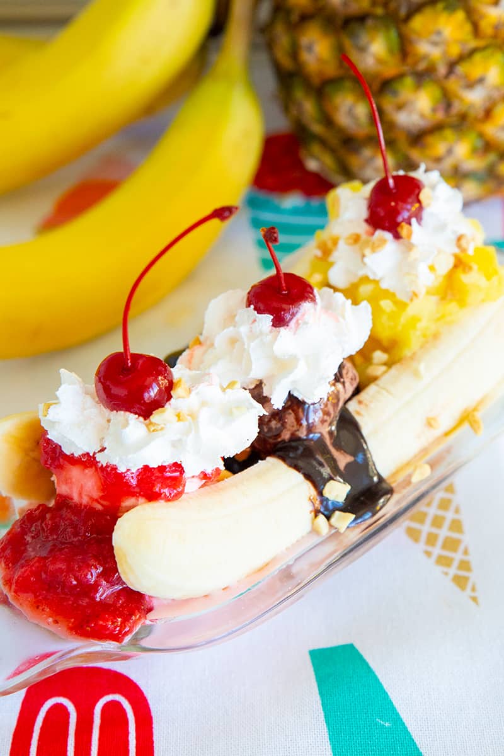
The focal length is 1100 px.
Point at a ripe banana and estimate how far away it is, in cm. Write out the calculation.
Pixel: (214, 532)
Opposite edges: (120, 570), (314, 491)
Span in the image = √((314 - 120)² + (570 - 491)²) = 209 px
Real span ≈ 5.4 cm
Depth = focal length · real span / span in the image = 1100 · 5.4 / 209 = 28.4 cm
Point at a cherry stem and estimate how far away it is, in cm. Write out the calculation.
Pixel: (127, 306)
Opposite edges: (124, 360), (225, 205)
Span in the image = √((225 - 124)² + (360 - 205)²) = 185 px
Real span ≈ 4.9 cm
Depth = focal length · real span / span in the image = 1100 · 4.9 / 185 = 29.1 cm
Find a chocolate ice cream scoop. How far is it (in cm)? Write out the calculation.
Pixel: (302, 412)
Opposite edges: (252, 445), (358, 380)
Span in the image = √((358 - 252)² + (445 - 380)²) = 124 px
Real span ≈ 3.5 cm
Depth = focal length · real span / span in the image = 1100 · 3.5 / 124 = 31.0 cm
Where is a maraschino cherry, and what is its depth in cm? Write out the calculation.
Pixel: (137, 368)
Opposite edges: (118, 411), (217, 208)
Span in the image = √((217 - 118)² + (411 - 208)²) = 226 px
Real span ≈ 5.8 cm
Depth = focal length · real span / span in the image = 1100 · 5.8 / 226 = 28.2 cm
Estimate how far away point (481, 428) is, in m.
0.329
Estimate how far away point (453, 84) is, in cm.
38.3
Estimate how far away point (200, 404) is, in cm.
28.7
